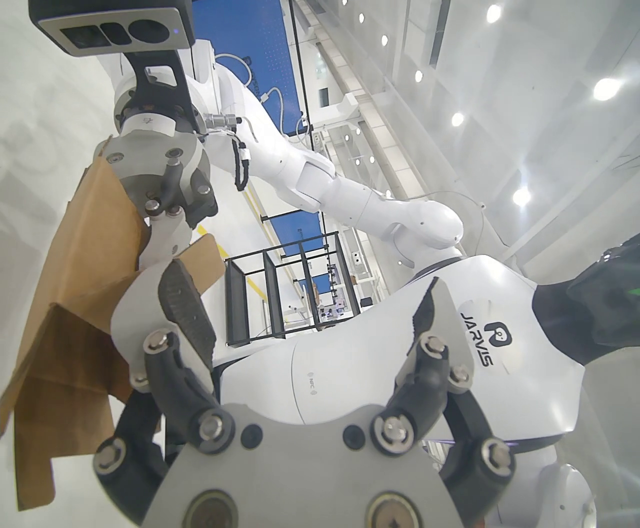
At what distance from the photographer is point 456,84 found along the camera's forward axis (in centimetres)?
357.4

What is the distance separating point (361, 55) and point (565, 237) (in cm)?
548.0

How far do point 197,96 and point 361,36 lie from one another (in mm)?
7187

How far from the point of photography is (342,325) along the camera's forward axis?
0.490 m

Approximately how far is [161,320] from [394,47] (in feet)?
20.952

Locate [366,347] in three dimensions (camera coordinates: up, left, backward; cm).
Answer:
(-13.7, -10.6, -41.4)

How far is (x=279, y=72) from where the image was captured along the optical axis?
7.768 feet

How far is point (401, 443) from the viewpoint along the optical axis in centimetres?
5.4

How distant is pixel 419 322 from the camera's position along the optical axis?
100 millimetres

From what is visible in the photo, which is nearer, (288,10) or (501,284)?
(501,284)

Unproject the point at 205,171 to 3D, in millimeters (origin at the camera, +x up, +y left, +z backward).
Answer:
(74, 76, -180)

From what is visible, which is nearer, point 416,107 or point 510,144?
point 510,144

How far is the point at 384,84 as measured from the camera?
16.372 ft

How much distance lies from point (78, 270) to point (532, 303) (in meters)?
0.488

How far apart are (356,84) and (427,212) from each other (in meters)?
6.559

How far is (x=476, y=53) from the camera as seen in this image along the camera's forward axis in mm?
3085

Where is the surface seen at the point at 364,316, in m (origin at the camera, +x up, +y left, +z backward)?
(-0.092, -0.112, -0.461)

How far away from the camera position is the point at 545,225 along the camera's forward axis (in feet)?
10.014

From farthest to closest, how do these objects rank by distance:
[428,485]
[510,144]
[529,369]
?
[510,144] → [529,369] → [428,485]

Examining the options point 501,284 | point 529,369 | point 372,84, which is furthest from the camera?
point 372,84

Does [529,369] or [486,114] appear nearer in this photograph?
[529,369]

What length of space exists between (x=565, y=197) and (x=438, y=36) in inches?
123.34

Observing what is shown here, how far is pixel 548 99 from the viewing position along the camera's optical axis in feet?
8.246
